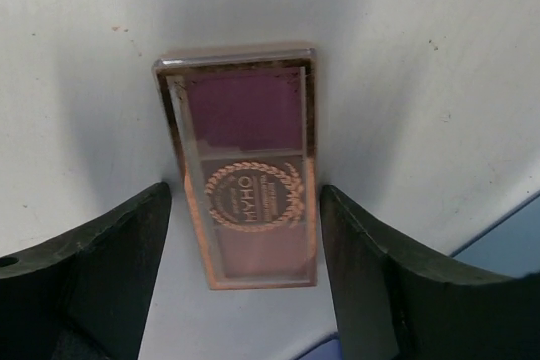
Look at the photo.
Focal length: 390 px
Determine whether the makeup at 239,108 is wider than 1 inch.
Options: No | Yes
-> Yes
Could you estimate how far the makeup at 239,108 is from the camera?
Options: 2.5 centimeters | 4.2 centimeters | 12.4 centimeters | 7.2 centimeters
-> 12.4 centimeters
